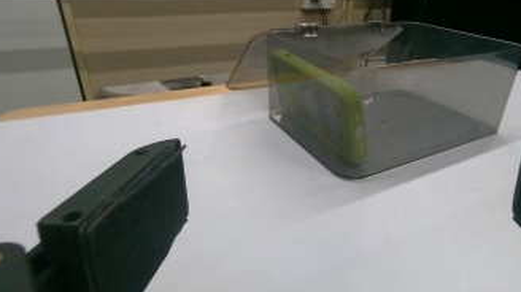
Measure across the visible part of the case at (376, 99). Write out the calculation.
Real size ≈ 25.4 cm
Edges: (269, 99), (507, 99)
Size in pixels = 507 − 269 = 238 px
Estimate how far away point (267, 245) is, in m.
0.22
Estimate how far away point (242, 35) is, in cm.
152.2
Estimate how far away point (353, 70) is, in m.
0.24
